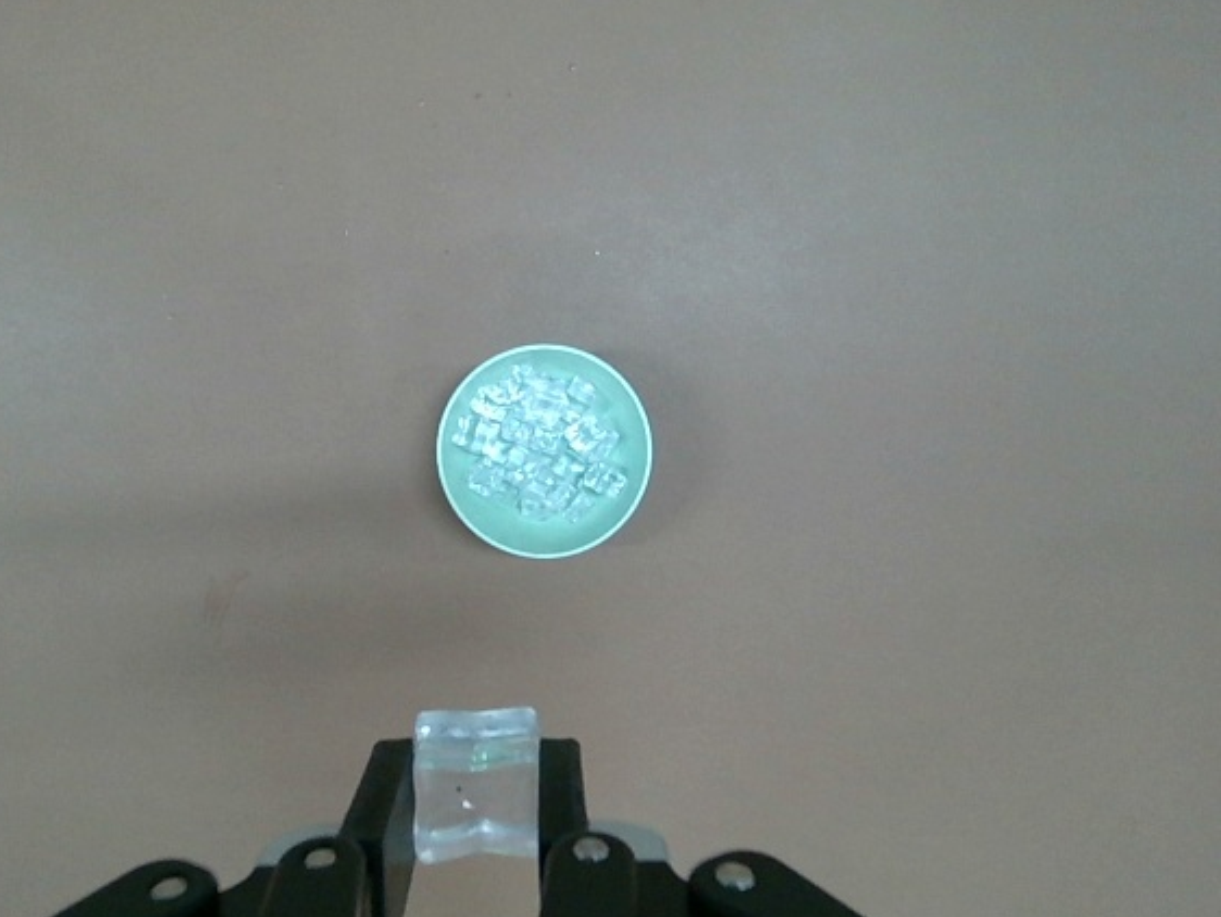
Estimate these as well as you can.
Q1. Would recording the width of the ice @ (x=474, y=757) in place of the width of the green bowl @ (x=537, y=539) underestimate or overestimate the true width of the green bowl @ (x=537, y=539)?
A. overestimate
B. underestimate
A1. B. underestimate

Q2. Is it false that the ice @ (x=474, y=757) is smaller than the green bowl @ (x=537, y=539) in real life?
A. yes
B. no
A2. B. no

